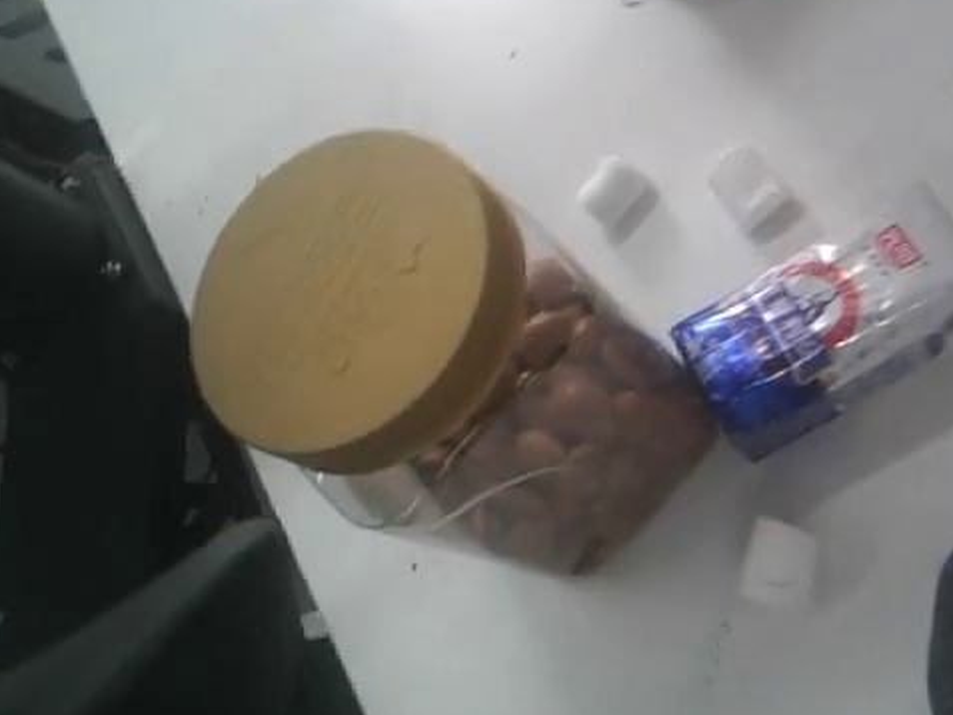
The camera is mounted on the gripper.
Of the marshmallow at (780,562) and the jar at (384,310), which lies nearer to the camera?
jar
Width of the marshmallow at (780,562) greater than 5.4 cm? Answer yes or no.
no
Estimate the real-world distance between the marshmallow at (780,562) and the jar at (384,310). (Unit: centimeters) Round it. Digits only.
16
